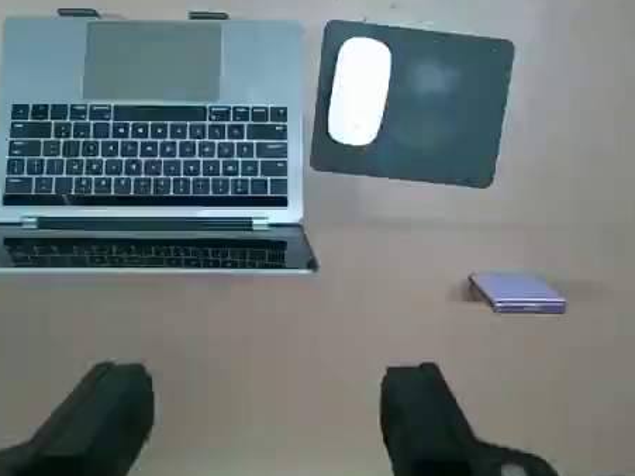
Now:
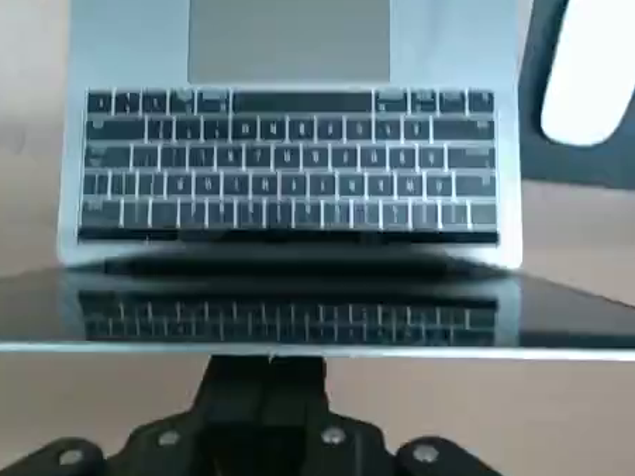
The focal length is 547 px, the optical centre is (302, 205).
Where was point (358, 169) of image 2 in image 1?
[196, 157]
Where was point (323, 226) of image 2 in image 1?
[171, 193]
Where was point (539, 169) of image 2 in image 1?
[334, 163]
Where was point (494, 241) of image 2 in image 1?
[285, 203]
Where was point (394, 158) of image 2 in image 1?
[221, 150]
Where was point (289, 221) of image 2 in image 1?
[149, 191]
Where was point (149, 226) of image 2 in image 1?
[53, 193]
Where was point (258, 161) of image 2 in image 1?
[129, 151]
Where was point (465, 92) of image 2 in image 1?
[268, 107]
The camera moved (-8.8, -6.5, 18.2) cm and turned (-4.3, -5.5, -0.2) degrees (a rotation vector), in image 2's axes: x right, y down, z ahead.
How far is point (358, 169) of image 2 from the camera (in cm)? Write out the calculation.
In image 1: (196, 157)
Lens distortion: small
Corrected for the turn = (196, 157) rotated by (4.3, 5.5, 0.2) degrees = (249, 116)
Disparity in x = 249 - 358 = -109 px
Pixels from centre = 249 - 302 = -53 px
Depth = (focal length * move right - pixels from centre * move ahead) / disparity = (547 * (-8.8) - (-53) * 18.2) / (-109) = (-4813.6 - (-964.6)) / (-109) = -3849 / (-109) = 35.3 cm
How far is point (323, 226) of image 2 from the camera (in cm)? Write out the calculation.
In image 1: (171, 193)
Lens distortion: small
Corrected for the turn = (171, 193) rotated by (4.3, 5.5, 0.2) degrees = (225, 152)
Disparity in x = 225 - 323 = -98 px
Pixels from centre = 225 - 302 = -77 px
Depth = (focal length * move right - pixels from centre * move ahead) / disparity = (547 * (-8.8) - (-77) * 18.2) / (-98) = (-4813.6 - (-1401.4)) / (-98) = -3412.2 / (-98) = 34.8 cm
